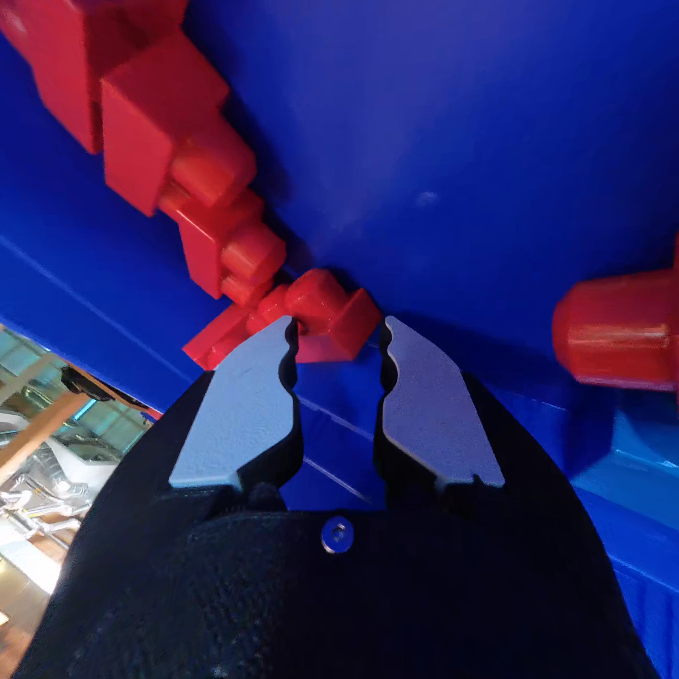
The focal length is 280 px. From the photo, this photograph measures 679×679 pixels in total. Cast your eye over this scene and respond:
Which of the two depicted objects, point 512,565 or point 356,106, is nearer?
point 512,565

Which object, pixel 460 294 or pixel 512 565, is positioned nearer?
pixel 512 565

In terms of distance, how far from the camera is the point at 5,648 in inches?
96.83

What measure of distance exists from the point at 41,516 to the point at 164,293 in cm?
566.7

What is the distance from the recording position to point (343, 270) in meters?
0.14

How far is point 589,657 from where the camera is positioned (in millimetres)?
38

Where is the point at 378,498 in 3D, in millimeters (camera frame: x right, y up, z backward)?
(18, -73, -131)

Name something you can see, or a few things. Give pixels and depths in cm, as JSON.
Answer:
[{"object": "blue bin", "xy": [477, 147], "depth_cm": 7.1}, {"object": "red block", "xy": [330, 330], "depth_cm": 12.4}]

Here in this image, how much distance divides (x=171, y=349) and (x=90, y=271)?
5.0 centimetres

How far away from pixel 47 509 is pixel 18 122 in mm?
5442

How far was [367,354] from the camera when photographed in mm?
174

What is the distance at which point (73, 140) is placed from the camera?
113mm

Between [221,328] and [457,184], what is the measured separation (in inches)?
4.91

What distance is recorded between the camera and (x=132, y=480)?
0.06 m

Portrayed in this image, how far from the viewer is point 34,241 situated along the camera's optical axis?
11.0 cm

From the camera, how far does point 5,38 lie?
0.304 ft

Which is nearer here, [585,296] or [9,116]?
[585,296]

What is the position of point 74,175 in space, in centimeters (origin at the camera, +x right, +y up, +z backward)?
(-10.8, 6.7, -11.6)
